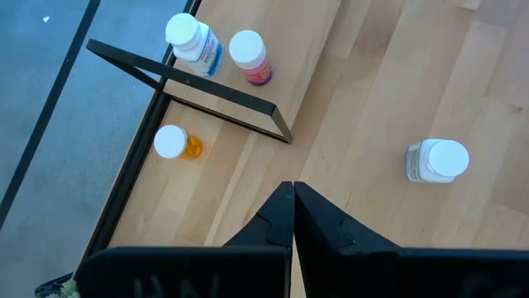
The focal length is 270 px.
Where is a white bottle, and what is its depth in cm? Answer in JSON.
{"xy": [197, 46], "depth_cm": 31.1}
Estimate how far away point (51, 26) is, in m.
1.498
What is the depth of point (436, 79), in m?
0.372
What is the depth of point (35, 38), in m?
1.507
